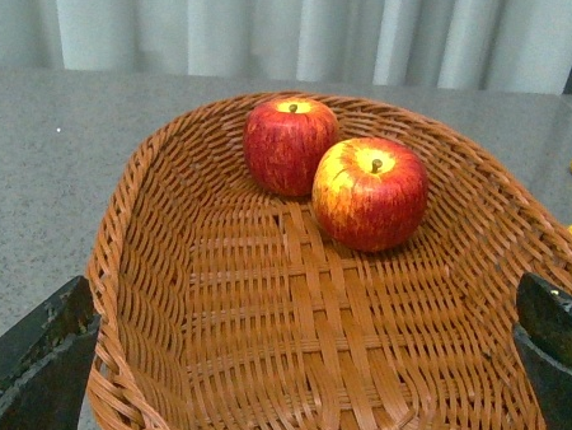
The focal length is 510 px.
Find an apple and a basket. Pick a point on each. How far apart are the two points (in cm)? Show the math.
Apple: pixel (370, 187), depth ≈ 29.2 cm
Basket: pixel (263, 346), depth ≈ 26.1 cm
Gap across the image ≈ 10.2 cm
Depth gap = 29.2 - 26.1 = 3.1 cm
Total distance = √(gap across the image² + depth gap²) = √(10.2² + 3.1²) = 10.7 cm
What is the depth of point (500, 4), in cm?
61.4
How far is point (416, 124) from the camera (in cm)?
38.2
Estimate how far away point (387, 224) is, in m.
0.294
